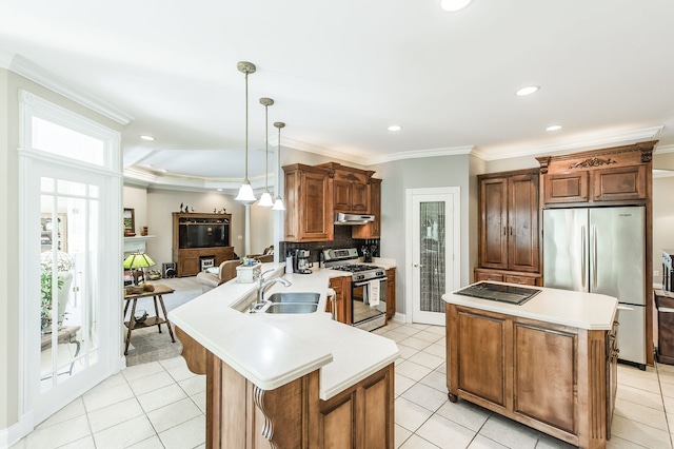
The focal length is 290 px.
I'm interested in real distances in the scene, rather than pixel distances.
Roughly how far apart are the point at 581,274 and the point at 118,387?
515 centimetres

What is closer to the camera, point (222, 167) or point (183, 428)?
point (183, 428)

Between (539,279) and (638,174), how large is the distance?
5.23 ft

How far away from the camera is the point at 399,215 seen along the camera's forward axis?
15.7 ft

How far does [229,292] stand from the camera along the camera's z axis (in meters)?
2.28

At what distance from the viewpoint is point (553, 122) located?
11.0 ft

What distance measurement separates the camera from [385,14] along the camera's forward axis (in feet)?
5.24

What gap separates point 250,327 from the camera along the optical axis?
1410 millimetres

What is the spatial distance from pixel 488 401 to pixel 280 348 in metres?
2.06

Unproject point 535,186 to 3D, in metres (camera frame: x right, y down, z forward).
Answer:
(2.77, -0.54, 4.12)

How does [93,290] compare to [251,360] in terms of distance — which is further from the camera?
[93,290]

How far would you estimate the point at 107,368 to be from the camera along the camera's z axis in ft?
9.79

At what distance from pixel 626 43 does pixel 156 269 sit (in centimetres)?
1006

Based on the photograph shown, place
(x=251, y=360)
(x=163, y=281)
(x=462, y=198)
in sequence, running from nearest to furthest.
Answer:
(x=251, y=360) < (x=462, y=198) < (x=163, y=281)

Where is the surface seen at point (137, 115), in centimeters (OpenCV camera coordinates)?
(-208, -114, 307)

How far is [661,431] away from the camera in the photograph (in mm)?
2213

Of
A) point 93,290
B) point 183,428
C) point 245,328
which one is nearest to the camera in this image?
point 245,328

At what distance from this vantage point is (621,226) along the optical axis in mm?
3303

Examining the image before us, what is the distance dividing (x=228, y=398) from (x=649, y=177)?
14.8 feet

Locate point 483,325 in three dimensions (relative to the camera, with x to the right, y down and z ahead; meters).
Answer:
(1.17, 0.80, 2.36)

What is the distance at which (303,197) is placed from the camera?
3.83 m

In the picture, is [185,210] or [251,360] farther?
[185,210]

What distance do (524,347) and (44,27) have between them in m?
3.72
